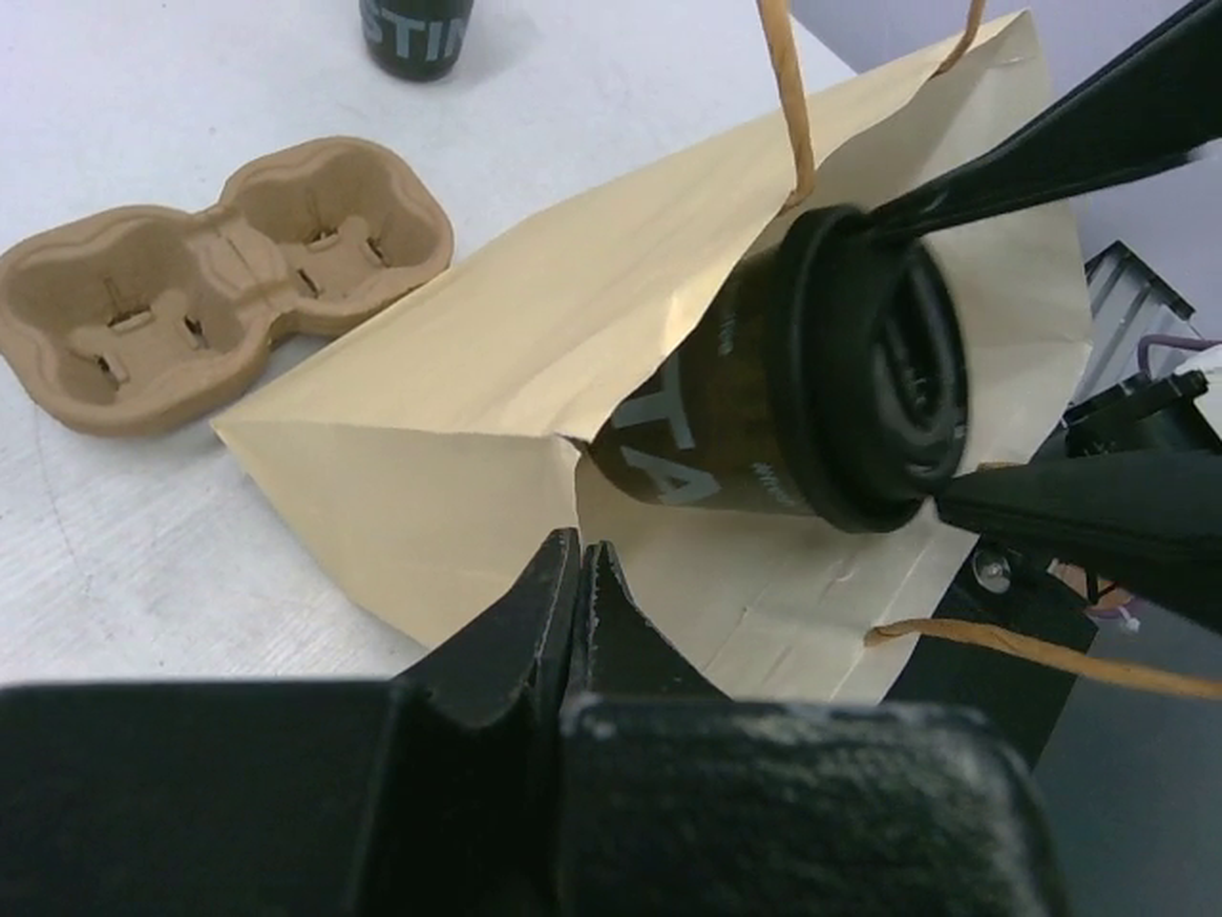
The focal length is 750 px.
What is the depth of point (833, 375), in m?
0.175
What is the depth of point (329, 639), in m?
0.368
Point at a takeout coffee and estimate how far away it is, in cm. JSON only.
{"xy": [812, 400], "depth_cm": 17.9}
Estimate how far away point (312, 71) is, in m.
0.491
